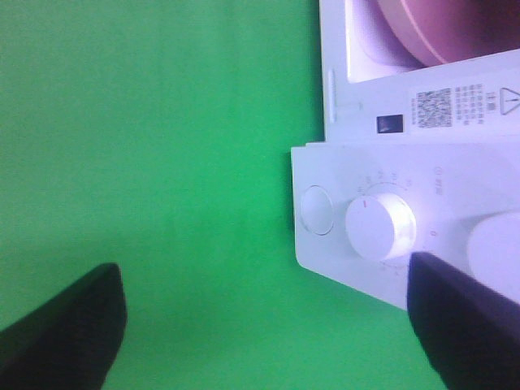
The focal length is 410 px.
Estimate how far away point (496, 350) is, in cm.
8.2
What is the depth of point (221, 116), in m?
0.27
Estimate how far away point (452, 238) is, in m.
0.19
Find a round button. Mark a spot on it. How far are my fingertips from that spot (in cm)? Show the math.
Where the fingertips would meet: at (260, 286), depth ≈ 12.0 cm
Round button: at (317, 210), depth ≈ 26.9 cm
Ahead = object depth − fingertip depth = 26.9 − 12.0 = 14.9 cm
Right of the fingertips ≈ 3.8 cm
Down from the fingertips ≈ -1.2 cm
Straight-line distance = √(ahead² + right² + down²) = √(14.9² + 3.8² + (-1.2)²) = 15.4 cm
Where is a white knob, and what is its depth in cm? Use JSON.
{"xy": [381, 227], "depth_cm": 21.2}
